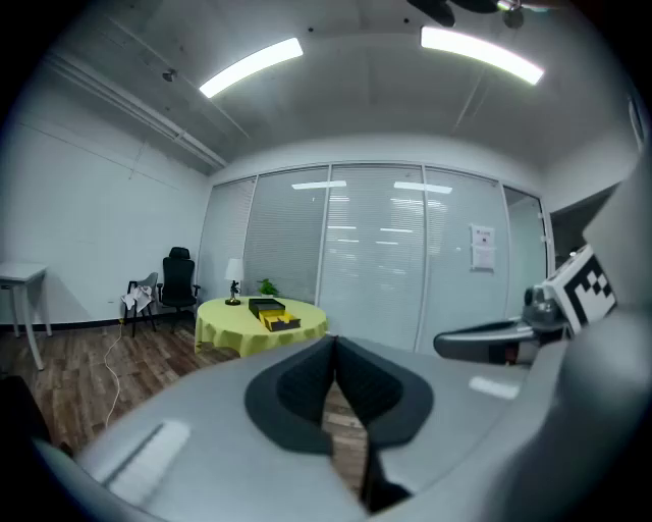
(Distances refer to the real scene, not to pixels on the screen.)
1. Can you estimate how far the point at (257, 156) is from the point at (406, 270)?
2.69 m.
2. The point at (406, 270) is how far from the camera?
1.47 m.
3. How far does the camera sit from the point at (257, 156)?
2.06 m.
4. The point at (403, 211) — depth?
1.52 m.
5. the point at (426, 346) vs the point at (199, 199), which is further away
The point at (199, 199).
